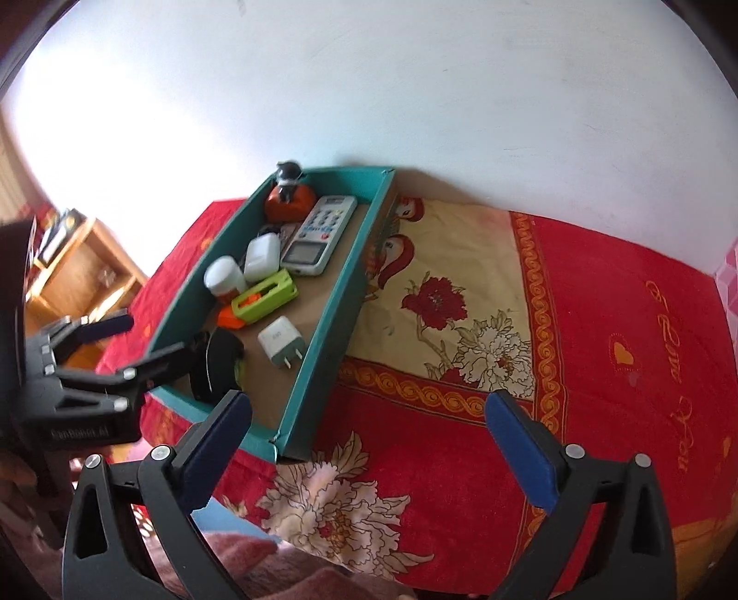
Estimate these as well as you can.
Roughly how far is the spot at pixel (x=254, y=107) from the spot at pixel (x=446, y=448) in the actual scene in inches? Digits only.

17.4

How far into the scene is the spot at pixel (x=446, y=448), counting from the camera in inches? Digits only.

7.4

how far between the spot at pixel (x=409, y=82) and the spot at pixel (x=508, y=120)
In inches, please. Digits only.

4.4

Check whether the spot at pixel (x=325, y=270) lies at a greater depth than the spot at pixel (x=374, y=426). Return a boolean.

True

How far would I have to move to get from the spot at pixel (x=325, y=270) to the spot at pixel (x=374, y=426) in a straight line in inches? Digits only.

6.7

